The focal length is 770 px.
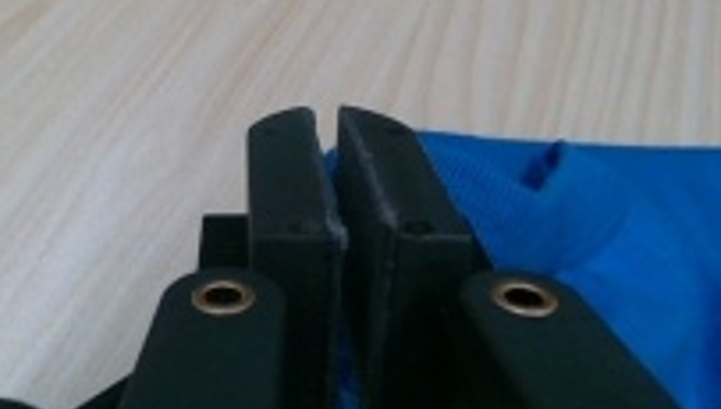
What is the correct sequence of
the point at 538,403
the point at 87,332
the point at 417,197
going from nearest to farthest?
the point at 538,403, the point at 417,197, the point at 87,332

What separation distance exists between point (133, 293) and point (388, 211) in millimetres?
121

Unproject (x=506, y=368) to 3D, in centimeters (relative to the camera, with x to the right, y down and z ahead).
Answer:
(1.2, 1.3, 6.7)

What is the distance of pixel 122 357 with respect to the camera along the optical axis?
0.582 ft

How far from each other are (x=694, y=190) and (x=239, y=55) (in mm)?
141

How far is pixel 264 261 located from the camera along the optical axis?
8.0 centimetres

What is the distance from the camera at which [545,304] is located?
0.251 feet

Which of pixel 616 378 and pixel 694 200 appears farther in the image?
pixel 694 200

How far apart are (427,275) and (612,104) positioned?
19.6 centimetres

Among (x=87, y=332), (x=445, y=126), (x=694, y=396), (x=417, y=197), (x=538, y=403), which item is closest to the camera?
(x=538, y=403)

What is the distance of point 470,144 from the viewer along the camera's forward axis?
0.23 meters

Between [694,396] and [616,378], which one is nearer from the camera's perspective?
[616,378]

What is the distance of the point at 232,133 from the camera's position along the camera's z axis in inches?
8.66

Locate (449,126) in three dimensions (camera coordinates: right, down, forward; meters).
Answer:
(0.026, -0.024, 0.238)

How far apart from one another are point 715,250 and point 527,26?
0.305 feet

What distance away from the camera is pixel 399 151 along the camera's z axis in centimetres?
9.7

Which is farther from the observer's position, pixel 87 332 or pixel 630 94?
pixel 630 94

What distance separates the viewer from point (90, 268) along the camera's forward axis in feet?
0.61

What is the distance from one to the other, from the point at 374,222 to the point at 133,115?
15.0 cm

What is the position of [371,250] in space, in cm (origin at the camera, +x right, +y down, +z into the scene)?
(0.1, 0.5, 8.6)

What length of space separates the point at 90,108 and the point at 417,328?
0.530 feet

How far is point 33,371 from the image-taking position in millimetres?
171

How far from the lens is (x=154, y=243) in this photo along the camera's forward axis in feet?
0.64
